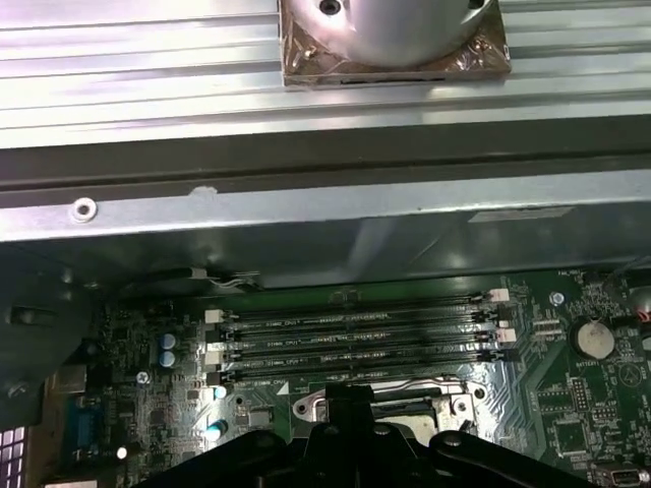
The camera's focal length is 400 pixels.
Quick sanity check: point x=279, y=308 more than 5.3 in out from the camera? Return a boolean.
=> true
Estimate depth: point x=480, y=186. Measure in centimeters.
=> 8.1
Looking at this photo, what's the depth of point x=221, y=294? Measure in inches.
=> 8.6
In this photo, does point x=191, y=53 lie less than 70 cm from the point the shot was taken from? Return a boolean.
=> true
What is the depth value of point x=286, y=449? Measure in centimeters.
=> 11.0
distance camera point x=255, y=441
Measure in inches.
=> 4.3
